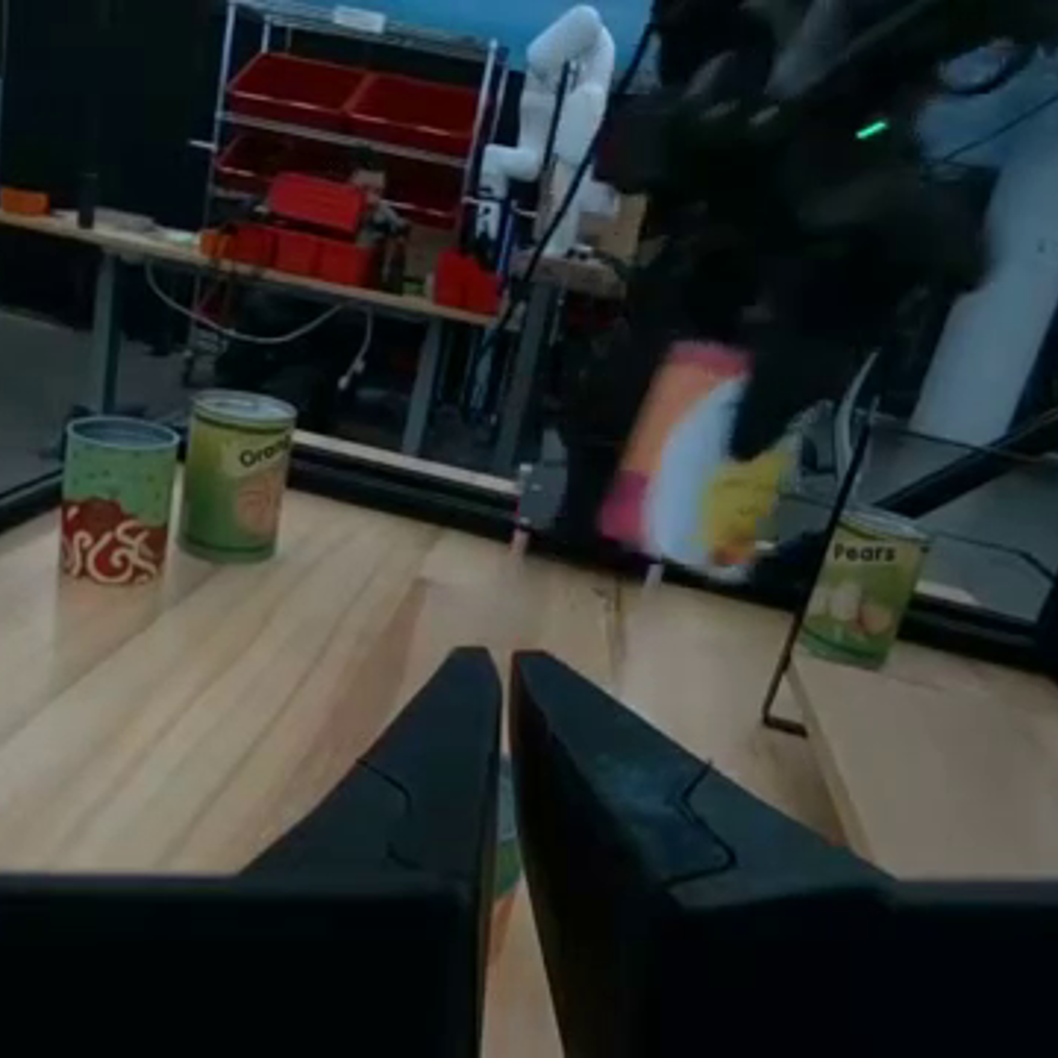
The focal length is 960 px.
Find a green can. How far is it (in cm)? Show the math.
Pixel: (880, 545)
Endpoints: (820, 571), (907, 605)
Size in pixels = √((907 − 820)² + (605 − 571)²) = 93 px
True size ≈ 6.2 cm
Depth = focal length × true size ÷ size in pixels = 960 × 6.2 ÷ 93 = 64.0 cm
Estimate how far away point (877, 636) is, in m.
0.66
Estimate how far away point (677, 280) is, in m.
0.42
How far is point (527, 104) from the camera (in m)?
2.71
